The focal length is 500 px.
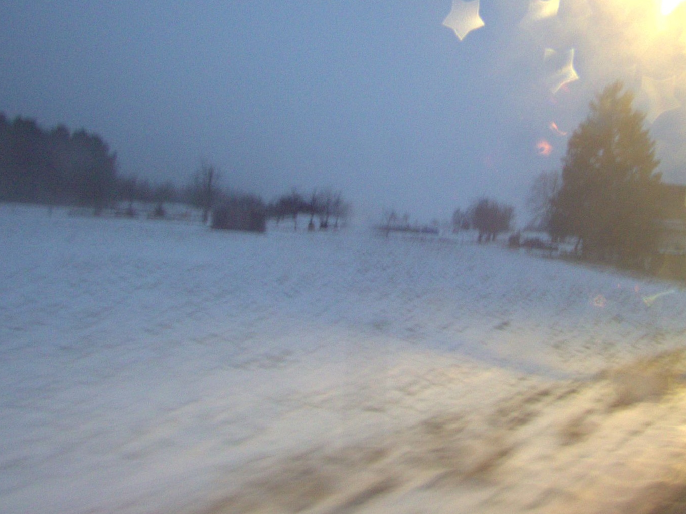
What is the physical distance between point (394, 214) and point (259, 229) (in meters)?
23.0

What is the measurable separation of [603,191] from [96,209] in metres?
70.8

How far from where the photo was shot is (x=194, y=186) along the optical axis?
76.9 m

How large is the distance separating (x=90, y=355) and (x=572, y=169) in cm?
5204

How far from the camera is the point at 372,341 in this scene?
9.51m

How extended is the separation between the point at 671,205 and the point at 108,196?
76340 mm

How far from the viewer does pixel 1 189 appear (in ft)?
199

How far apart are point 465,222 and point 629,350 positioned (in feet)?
213

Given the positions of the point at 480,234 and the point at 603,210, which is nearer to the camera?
the point at 603,210

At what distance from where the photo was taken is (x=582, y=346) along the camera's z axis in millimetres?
10109

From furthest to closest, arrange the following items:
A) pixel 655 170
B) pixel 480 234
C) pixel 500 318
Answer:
pixel 480 234
pixel 655 170
pixel 500 318

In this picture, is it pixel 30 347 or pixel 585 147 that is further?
pixel 585 147

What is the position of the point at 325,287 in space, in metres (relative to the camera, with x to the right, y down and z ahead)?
(-0.52, 0.97, 16.33)

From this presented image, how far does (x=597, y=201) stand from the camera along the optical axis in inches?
1823

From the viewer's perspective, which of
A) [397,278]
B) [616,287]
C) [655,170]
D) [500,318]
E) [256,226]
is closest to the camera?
[500,318]

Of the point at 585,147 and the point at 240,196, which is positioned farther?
the point at 240,196

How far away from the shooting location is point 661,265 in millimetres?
33180

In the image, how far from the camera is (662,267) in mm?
33098

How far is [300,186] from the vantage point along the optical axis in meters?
75.7

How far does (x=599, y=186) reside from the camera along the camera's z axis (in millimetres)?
48608

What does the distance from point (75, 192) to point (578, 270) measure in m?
74.1

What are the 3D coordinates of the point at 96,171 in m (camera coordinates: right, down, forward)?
(-36.92, -12.38, 78.77)

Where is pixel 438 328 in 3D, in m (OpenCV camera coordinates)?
(2.14, 1.54, 11.00)
